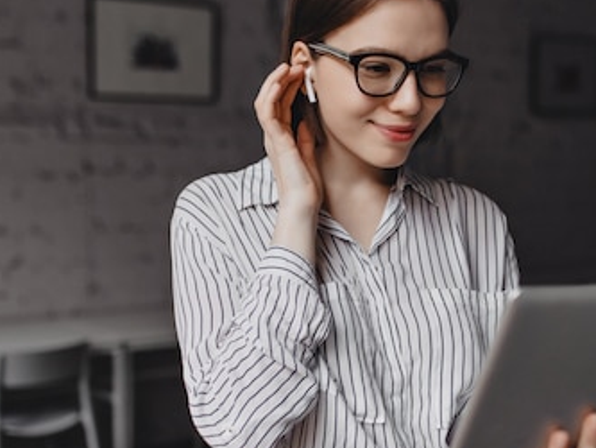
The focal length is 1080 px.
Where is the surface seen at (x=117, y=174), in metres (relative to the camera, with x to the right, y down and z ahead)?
(-0.88, -0.24, 5.39)

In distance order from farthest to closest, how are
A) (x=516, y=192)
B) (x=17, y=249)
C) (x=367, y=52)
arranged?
(x=516, y=192)
(x=17, y=249)
(x=367, y=52)

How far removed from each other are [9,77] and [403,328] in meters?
4.26

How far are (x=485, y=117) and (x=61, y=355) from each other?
11.2ft

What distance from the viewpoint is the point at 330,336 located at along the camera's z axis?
1.14m

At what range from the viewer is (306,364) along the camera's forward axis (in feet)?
3.59

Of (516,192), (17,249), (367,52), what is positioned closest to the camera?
(367,52)

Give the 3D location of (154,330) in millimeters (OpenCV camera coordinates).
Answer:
(-631, 472, 4814)

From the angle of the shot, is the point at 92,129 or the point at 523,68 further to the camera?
the point at 523,68

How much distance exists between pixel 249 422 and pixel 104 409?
446cm

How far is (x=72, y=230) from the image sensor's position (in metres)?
5.28

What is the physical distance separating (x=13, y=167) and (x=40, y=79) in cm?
43

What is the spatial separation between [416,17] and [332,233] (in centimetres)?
26

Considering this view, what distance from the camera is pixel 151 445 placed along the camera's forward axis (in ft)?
18.3

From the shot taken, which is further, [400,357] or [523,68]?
[523,68]

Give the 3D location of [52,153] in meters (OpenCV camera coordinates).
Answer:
(-1.15, -0.33, 5.23)

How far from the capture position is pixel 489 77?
22.0 ft

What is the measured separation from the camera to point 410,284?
1.21 meters

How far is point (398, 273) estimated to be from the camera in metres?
1.21

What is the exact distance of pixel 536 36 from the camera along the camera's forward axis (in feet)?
22.7

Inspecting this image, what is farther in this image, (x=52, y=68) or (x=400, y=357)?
(x=52, y=68)

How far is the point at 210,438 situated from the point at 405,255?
0.31 metres

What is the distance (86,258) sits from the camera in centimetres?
533
